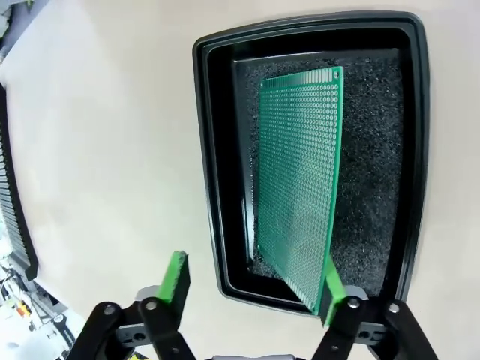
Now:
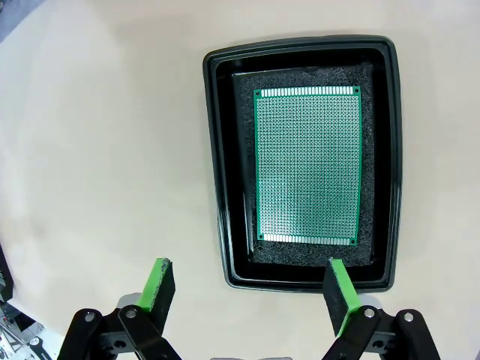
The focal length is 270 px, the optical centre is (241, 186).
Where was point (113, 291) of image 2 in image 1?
[122, 281]
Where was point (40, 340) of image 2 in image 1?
[64, 318]
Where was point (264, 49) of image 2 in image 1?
[263, 31]
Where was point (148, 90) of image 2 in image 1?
[153, 80]
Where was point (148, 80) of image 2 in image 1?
[153, 70]
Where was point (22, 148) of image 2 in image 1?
[44, 136]
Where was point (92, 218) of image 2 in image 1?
[104, 208]
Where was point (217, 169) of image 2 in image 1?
[211, 169]
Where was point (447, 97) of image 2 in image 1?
out of view
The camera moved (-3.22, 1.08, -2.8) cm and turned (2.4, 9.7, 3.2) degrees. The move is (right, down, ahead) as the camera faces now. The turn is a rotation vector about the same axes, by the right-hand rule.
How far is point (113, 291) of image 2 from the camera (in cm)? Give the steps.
Match in image 1: (122, 281)
Lens distortion: too large to triangulate
Estimated depth ≈ 31.4 cm
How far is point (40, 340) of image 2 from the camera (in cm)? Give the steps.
Match in image 1: (64, 318)
Lens distortion: too large to triangulate
Estimated depth ≈ 56.0 cm
